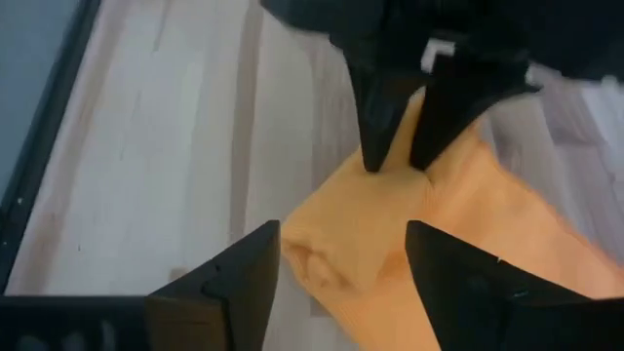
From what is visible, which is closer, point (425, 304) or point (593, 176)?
point (425, 304)

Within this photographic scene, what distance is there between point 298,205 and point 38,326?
0.576 ft

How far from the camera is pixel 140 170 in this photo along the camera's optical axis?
218mm

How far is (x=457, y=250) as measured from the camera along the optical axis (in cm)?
7.9

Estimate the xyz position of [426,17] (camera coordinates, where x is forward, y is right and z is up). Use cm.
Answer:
(12.6, 4.7, 6.5)

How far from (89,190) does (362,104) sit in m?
0.19

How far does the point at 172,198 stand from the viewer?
0.21 meters

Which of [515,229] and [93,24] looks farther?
[93,24]

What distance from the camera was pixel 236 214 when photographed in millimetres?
208

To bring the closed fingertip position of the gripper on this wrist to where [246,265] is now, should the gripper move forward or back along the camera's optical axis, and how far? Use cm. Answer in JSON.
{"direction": "back", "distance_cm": 3.8}

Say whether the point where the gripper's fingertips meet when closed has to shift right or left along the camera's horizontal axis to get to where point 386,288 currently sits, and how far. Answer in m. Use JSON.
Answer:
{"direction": "right", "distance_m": 0.035}

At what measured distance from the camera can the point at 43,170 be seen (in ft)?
0.71

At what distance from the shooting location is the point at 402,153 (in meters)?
0.21

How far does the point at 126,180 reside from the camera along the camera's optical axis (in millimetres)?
216

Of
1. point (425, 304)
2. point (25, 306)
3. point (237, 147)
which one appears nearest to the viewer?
point (25, 306)

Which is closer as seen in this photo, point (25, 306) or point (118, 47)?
point (25, 306)

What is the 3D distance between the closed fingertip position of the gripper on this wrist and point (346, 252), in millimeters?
80

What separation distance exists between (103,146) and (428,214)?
0.23 metres

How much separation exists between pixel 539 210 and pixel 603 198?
46 millimetres

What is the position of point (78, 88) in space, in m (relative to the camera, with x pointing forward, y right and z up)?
(0.242, -0.179, 0.069)

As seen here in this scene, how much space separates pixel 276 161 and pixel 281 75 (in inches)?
2.87

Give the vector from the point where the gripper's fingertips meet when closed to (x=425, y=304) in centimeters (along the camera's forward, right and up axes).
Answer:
(-1.8, 2.3, -1.8)

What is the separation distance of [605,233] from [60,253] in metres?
0.35

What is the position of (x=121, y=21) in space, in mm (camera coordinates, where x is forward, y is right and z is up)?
(265, -160, 132)

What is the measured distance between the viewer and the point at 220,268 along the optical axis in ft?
0.23

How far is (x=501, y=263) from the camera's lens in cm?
7.1

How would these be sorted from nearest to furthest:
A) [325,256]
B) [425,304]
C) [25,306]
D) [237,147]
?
[25,306] < [425,304] < [325,256] < [237,147]
